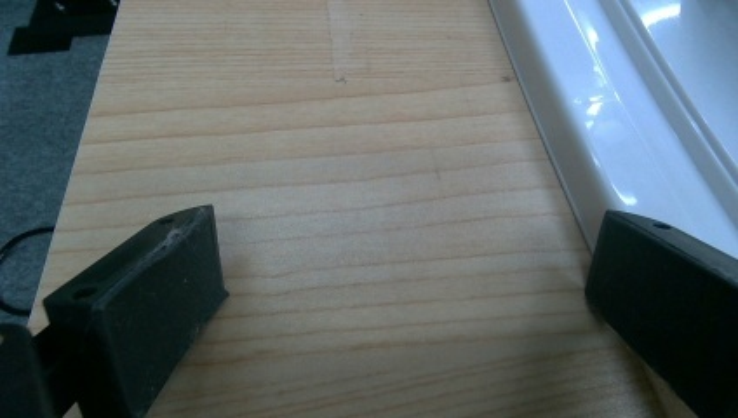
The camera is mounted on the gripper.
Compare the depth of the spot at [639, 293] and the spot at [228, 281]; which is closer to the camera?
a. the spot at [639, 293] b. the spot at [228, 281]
a

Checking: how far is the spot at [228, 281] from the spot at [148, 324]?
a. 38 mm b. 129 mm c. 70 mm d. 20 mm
a

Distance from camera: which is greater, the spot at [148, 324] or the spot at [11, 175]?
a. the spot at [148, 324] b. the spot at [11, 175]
b

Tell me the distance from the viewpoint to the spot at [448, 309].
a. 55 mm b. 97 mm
b

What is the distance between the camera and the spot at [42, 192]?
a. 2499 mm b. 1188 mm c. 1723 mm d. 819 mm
d

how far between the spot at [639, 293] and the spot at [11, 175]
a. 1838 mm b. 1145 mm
b

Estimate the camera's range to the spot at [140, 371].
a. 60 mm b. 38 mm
a

